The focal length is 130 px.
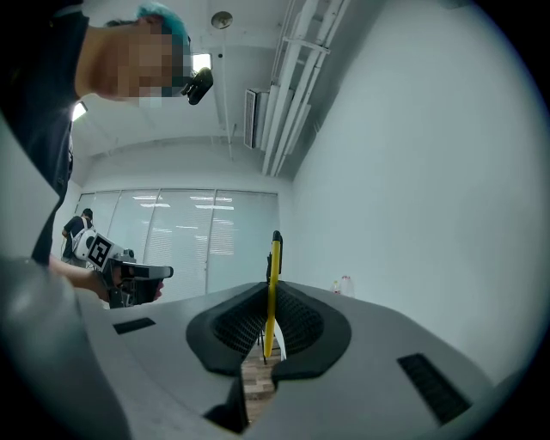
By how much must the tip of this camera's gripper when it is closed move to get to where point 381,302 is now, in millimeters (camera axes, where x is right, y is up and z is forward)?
(638, -450, 448)

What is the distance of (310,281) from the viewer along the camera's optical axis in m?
1.452

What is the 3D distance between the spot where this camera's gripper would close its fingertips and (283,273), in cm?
191.2

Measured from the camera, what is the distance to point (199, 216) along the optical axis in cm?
194.4

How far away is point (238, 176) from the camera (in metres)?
2.332

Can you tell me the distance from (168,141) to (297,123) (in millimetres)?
2963

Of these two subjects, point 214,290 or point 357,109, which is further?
point 214,290

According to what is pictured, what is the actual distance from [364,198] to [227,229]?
182.9 cm

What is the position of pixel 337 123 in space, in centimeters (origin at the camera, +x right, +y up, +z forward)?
(63.0, 96.3, 107.3)

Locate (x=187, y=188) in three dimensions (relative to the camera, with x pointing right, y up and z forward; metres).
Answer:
(-1.567, 0.527, 2.043)

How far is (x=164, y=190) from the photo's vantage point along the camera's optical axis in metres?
1.968

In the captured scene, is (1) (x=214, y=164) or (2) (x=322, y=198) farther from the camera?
(1) (x=214, y=164)

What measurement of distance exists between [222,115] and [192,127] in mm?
676

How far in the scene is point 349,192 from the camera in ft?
3.139

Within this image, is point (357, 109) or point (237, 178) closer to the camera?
point (357, 109)

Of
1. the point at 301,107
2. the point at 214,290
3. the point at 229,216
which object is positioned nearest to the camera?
the point at 301,107

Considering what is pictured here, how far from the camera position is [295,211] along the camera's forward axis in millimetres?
2208

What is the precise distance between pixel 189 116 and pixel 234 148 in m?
1.105

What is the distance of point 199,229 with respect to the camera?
1.873 metres

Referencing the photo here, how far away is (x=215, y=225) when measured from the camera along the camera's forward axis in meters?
1.945

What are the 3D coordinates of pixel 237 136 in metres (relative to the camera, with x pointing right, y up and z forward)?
(-0.743, 1.618, 2.267)

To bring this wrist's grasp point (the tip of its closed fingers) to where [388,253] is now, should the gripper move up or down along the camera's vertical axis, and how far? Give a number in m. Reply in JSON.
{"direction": "down", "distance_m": 0.147}

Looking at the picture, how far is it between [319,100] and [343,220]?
167.3 cm

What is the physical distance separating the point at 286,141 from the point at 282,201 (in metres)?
1.000

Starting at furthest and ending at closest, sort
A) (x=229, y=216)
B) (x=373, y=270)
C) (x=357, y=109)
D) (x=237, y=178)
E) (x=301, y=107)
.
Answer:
1. (x=237, y=178)
2. (x=229, y=216)
3. (x=301, y=107)
4. (x=357, y=109)
5. (x=373, y=270)

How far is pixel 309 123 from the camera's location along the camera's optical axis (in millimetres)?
1722

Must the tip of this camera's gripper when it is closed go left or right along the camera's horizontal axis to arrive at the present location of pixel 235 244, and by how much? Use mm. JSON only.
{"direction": "left", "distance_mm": 591}
